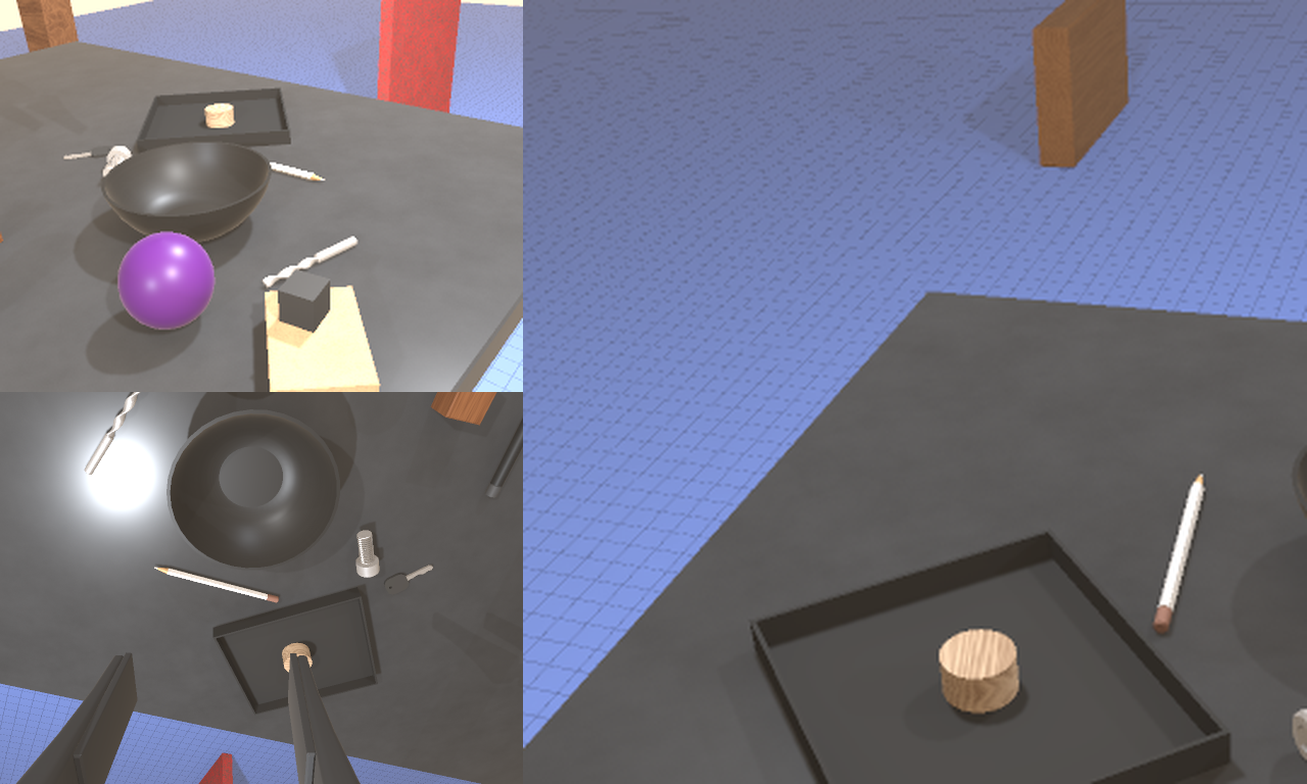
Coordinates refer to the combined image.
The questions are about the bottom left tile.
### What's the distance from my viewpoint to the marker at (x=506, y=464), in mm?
~407 mm

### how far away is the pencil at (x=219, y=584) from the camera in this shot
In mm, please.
~472 mm

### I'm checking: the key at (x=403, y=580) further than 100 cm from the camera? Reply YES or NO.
NO

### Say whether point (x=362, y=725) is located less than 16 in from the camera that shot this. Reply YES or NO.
NO

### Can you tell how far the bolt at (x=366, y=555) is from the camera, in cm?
~45.0 cm

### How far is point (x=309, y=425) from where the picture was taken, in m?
~0.378 m

